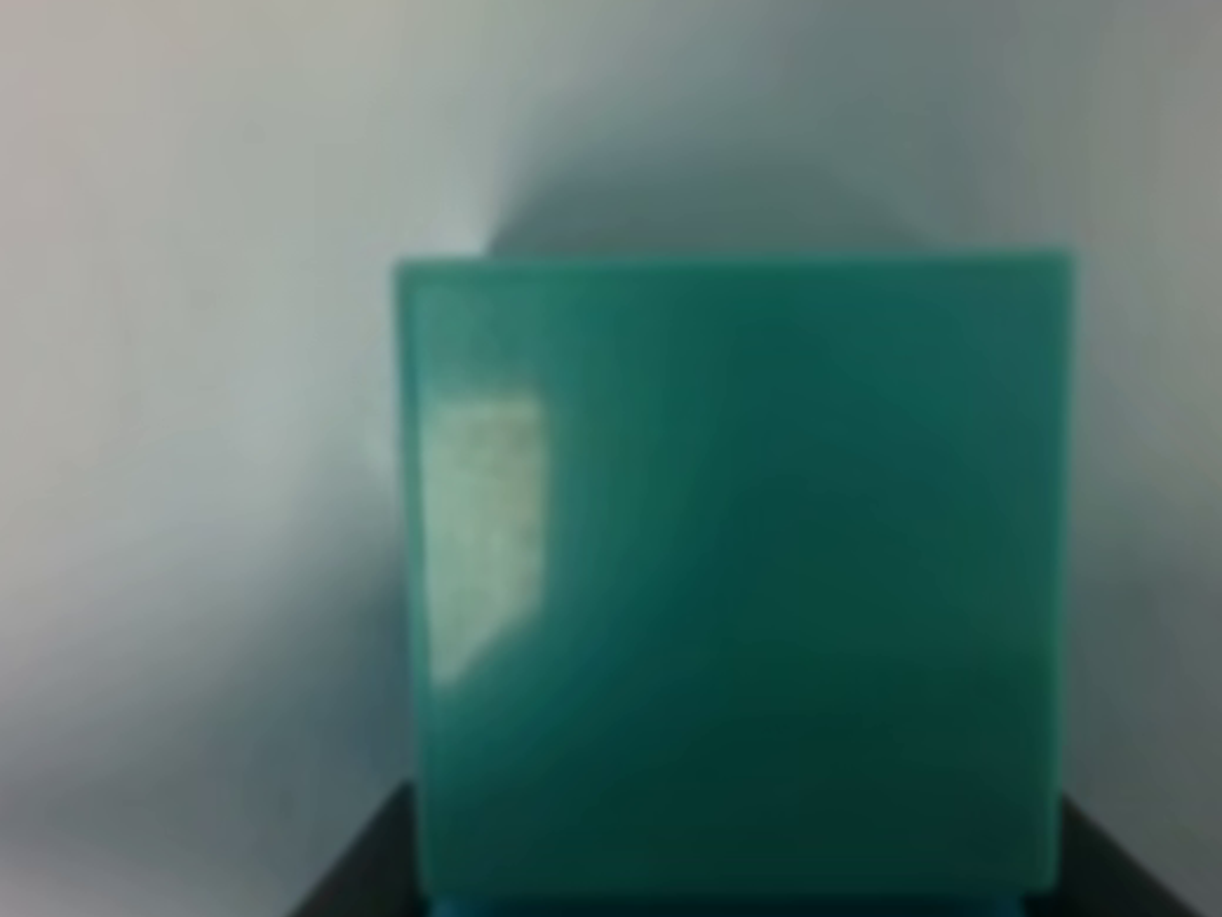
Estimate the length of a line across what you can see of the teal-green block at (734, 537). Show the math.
Actual size ~ 4.1 cm
Edge pixels: (734, 262), (734, 894)
Apparent size = 894 - 262 = 632 px
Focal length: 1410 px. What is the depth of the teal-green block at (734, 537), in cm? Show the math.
Distance from the camera = focal length * actual size / apparent size = 1410 * 4.1 / 632 = 9.1 cm
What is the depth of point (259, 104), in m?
0.124
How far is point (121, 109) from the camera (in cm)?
12.6
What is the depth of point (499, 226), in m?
0.124
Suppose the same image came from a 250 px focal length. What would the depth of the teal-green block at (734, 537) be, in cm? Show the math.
Distance from the camera = focal length * actual size / apparent size = 250 * 4.1 / 632 = 1.6 cm
